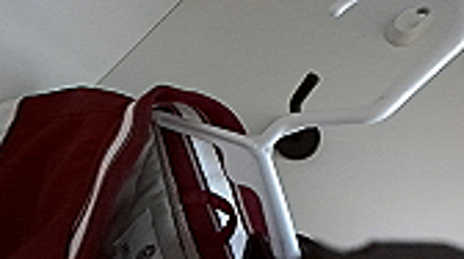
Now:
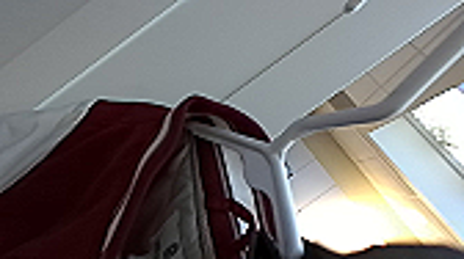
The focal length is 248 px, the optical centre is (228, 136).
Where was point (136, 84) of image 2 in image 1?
out of view
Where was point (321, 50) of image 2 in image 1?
[319, 208]
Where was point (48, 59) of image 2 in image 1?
out of view
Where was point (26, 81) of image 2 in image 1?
out of view
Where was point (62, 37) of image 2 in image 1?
out of view
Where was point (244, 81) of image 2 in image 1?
out of view
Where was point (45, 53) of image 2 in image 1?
out of view
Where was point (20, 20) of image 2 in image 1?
out of view
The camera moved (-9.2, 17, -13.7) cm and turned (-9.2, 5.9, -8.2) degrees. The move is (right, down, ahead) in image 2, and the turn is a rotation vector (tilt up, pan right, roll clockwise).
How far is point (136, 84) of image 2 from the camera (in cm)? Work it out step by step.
In image 1: out of view, so can't triangulate
Depth by eye ≈ 39.7 cm
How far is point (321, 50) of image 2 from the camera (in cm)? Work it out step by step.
In image 1: (319, 208)
Lens distortion: small
Without the rotation = (319, 208) rotated by (9.2, -5.9, 8.2) degrees = (281, 175)
Disparity in y = 175 − 50 = 125 px
Pixels from centre = 175 − 136 = 39 px
Depth = (focal length × move down − pixels from centre × move ahead) / disparity = (248 × 17 − 39 × (-13.7)) / 125 = (4216 − (-534.3)) / 125 = 4750.3 / 125 = 38.0 cm
